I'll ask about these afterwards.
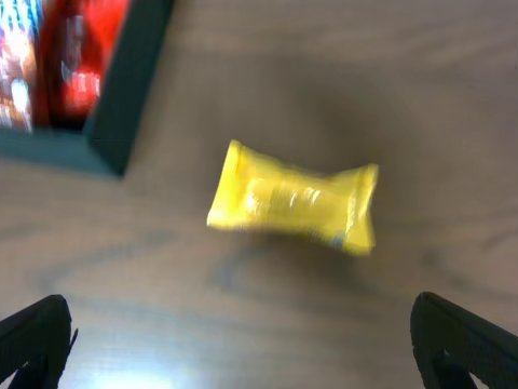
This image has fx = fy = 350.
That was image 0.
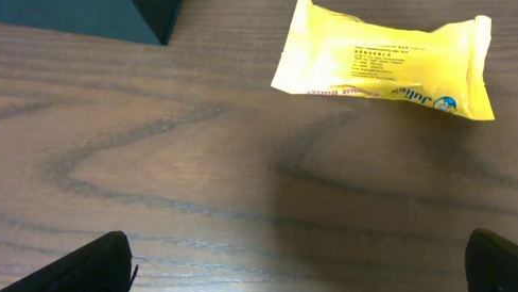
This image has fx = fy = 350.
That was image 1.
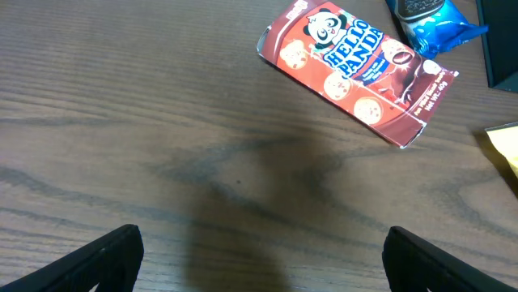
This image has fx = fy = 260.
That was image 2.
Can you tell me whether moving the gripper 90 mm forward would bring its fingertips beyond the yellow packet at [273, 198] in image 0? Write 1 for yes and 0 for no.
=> 0
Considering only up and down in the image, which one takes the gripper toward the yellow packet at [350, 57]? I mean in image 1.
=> up
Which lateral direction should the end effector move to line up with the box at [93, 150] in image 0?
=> left
